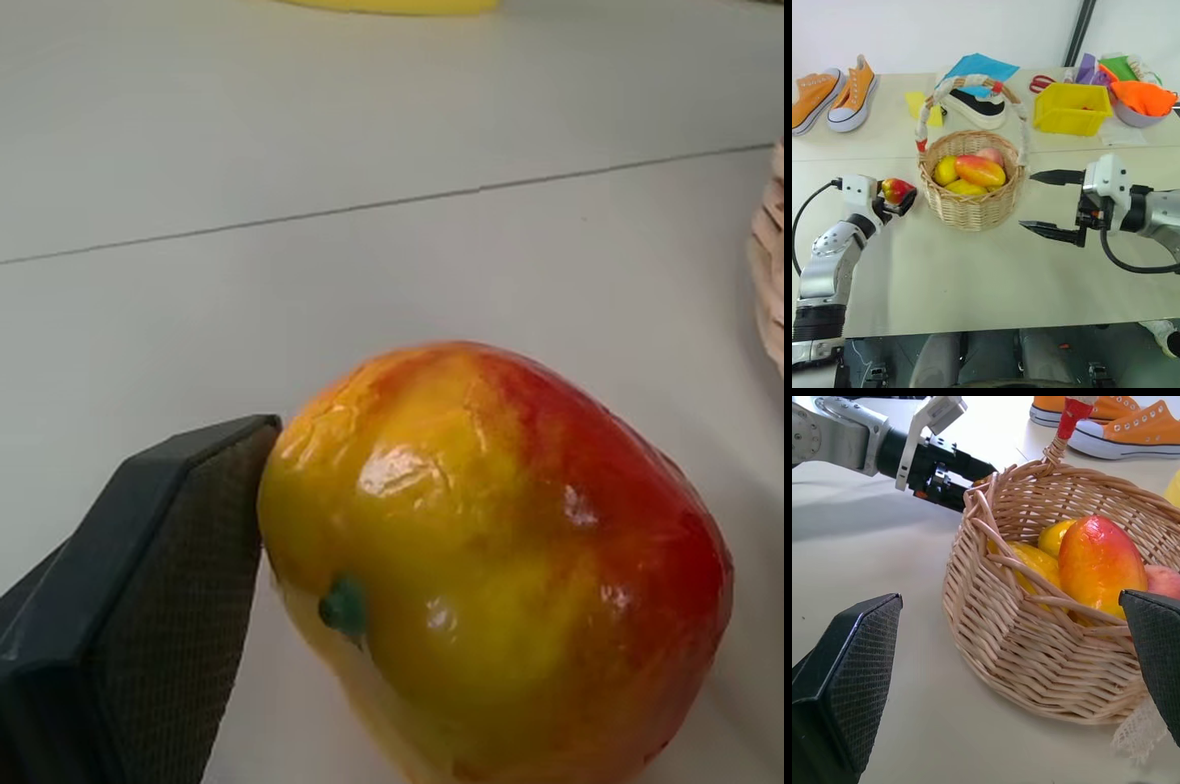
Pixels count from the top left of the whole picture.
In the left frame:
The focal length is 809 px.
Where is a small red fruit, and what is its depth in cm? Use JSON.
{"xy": [491, 578], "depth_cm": 7.5}
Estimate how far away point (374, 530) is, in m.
0.08
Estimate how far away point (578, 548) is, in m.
0.08
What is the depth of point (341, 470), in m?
0.08
